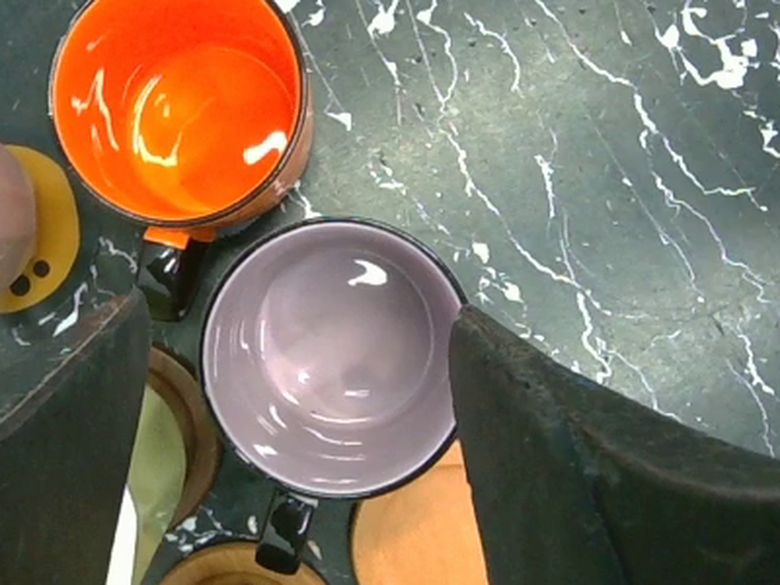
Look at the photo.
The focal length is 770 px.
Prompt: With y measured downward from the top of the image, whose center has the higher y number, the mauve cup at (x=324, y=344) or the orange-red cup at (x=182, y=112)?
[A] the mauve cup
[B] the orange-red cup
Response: A

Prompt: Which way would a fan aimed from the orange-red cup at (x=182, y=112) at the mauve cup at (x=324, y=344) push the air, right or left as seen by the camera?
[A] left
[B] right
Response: B

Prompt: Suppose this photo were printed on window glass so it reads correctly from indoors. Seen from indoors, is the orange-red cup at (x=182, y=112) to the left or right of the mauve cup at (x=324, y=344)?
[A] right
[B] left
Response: B

